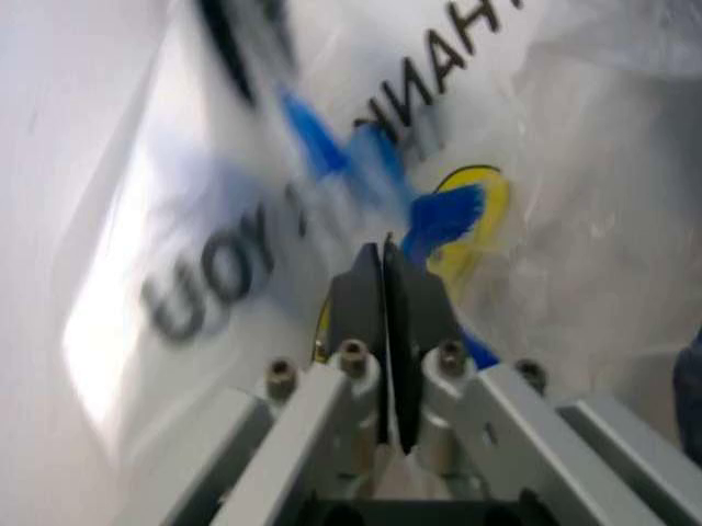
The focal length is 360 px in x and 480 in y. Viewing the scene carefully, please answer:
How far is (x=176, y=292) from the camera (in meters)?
0.186

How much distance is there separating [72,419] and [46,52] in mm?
161

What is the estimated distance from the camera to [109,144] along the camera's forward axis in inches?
8.44

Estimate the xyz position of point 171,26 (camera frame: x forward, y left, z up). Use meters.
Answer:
(0.224, 0.112, 0.115)

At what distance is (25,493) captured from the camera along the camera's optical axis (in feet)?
0.681

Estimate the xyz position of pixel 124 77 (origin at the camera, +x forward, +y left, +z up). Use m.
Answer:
(0.216, 0.137, 0.087)

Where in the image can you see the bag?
(362, 164)

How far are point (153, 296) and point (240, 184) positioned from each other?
0.066 metres

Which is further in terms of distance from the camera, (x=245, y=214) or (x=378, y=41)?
(x=378, y=41)

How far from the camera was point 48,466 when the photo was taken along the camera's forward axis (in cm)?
21.2

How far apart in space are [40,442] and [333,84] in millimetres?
247

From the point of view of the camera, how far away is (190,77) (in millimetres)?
203

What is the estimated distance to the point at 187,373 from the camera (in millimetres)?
183

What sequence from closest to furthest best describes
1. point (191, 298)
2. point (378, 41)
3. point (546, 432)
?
point (546, 432), point (191, 298), point (378, 41)

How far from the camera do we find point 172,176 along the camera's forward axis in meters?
0.193

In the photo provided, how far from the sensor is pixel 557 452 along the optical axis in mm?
62

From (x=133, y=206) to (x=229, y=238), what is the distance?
5.0 centimetres
